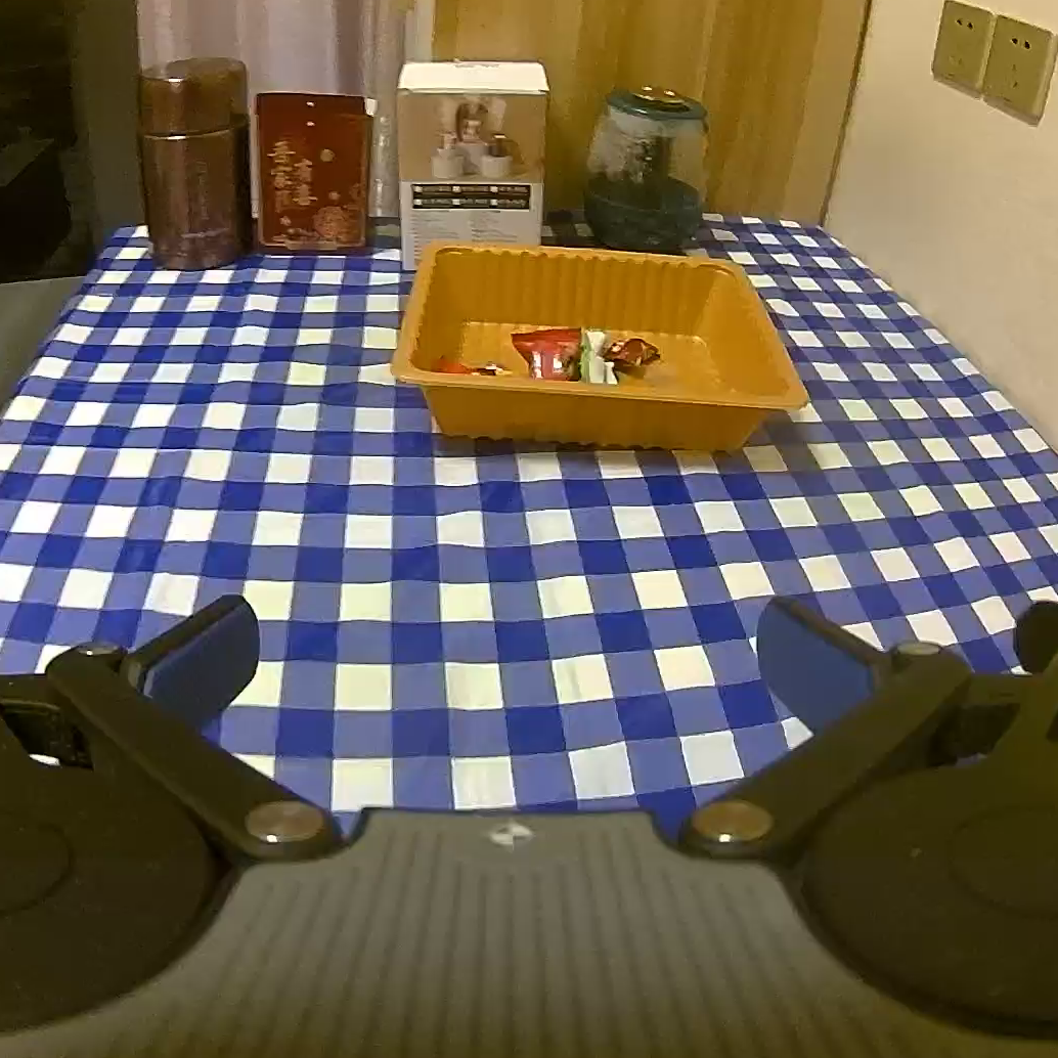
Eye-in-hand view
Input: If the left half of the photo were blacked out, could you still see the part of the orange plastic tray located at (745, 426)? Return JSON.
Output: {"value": "yes"}
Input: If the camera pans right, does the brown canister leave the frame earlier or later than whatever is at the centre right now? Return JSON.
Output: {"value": "earlier"}
